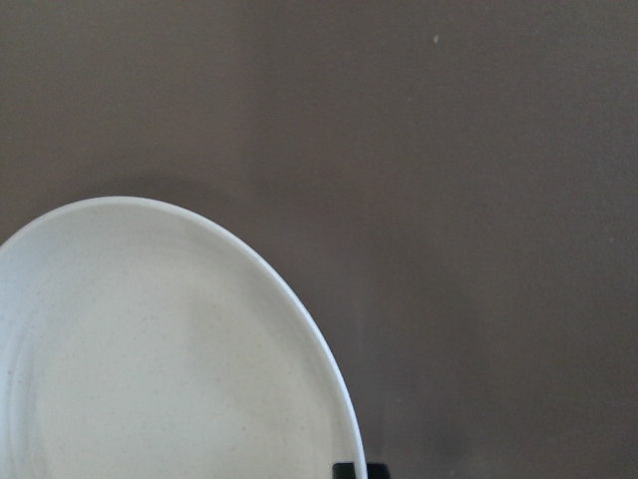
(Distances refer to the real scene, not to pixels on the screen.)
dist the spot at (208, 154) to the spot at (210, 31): 5.1 cm.
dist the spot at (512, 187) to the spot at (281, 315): 9.4 cm.
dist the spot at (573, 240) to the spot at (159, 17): 18.7 cm.
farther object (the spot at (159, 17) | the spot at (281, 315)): The spot at (159, 17).
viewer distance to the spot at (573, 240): 14.9 cm.
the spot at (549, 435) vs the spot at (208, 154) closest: The spot at (549, 435).
